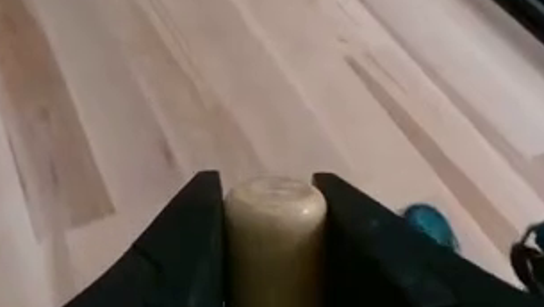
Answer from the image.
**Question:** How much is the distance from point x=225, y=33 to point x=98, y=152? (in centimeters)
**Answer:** 12.9 centimeters

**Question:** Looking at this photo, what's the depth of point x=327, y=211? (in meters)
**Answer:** 0.091 meters

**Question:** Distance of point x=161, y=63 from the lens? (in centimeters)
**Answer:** 38.3 centimeters

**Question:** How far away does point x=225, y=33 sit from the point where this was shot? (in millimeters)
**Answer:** 406 millimeters

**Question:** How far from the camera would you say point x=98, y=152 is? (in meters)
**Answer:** 0.339 meters

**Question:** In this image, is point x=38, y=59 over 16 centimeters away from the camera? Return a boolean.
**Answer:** True

